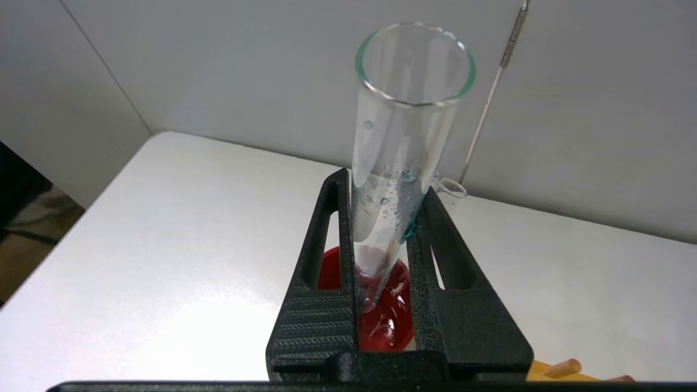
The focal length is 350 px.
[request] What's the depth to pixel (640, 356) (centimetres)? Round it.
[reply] ~29 cm
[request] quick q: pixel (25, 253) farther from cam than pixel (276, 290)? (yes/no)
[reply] Yes
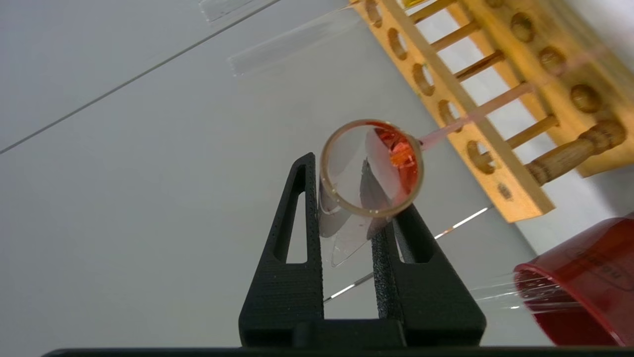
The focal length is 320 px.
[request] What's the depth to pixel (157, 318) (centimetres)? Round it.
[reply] ~40 cm
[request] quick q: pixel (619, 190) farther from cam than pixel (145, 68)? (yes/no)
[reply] No
